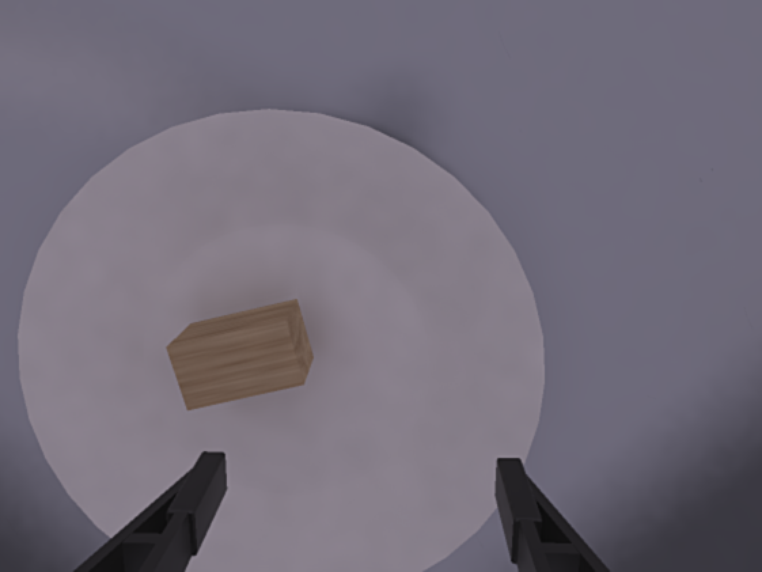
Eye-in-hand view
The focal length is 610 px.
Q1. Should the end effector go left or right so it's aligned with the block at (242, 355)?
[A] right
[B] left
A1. B

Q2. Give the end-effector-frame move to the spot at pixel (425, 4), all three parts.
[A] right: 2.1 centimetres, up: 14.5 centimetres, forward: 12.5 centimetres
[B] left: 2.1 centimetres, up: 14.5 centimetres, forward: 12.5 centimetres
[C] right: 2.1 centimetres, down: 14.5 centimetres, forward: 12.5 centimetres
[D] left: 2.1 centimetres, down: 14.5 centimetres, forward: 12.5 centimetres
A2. A

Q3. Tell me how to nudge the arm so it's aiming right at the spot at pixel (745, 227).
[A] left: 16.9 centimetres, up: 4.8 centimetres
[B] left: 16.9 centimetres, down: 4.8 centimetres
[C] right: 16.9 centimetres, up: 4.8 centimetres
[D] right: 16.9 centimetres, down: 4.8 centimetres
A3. C

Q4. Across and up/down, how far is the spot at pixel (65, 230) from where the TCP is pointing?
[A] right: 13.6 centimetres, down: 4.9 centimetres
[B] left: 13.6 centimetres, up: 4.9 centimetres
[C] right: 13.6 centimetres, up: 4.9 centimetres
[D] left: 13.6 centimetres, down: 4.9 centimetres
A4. B

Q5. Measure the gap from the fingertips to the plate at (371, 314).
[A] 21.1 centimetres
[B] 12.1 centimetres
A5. B

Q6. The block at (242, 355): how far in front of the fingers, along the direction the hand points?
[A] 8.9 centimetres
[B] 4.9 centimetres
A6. A

